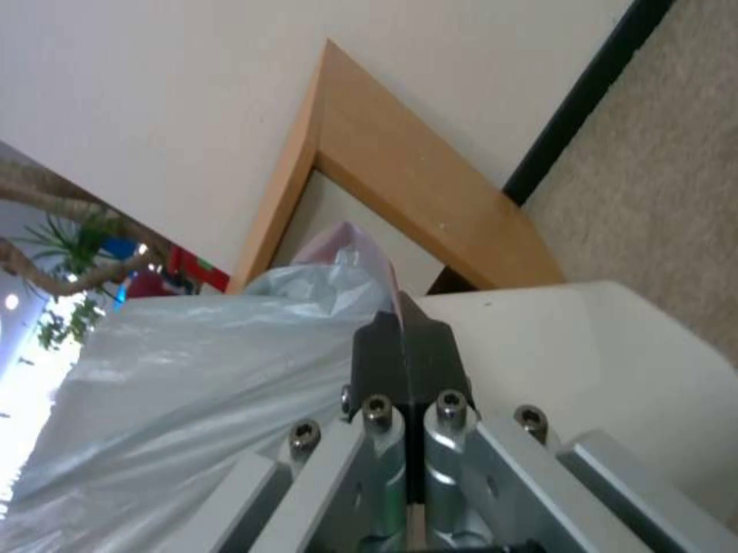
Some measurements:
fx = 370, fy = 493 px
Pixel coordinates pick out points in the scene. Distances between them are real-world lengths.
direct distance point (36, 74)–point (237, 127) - 32 centimeters
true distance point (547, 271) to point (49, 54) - 82 centimeters
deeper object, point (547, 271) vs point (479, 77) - point (479, 77)
